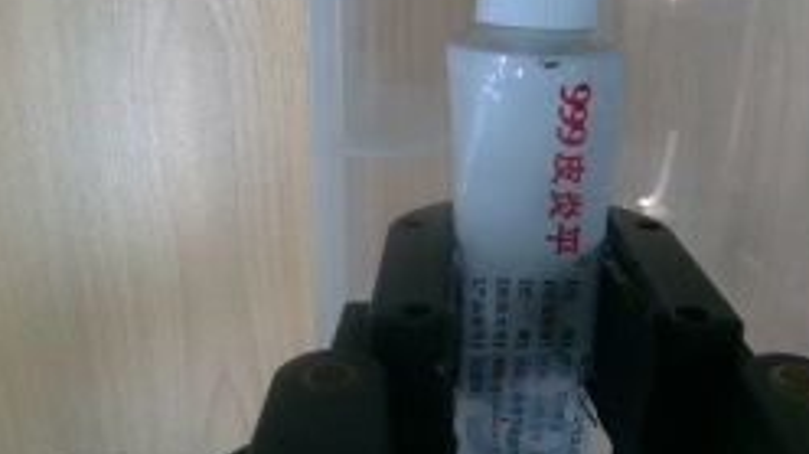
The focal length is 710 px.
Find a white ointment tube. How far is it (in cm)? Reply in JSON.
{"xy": [533, 63], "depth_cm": 7.8}
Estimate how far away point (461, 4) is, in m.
0.21
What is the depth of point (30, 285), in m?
0.22
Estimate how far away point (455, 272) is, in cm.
9.0
